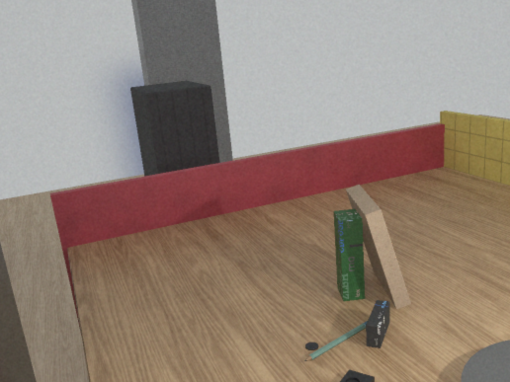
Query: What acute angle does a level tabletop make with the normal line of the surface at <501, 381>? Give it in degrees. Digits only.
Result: 70
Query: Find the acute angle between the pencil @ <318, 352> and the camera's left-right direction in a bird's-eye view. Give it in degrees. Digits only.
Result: 38
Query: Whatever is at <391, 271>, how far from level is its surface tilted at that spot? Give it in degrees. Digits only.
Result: 90
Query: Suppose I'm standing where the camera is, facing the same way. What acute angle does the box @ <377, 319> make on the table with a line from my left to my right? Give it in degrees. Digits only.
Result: 66
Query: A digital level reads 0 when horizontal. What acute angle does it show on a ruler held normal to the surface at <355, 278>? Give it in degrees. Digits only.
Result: 0
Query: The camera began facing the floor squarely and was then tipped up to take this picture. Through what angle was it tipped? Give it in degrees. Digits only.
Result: 73
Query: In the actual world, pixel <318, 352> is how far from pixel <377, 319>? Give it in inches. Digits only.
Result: 4
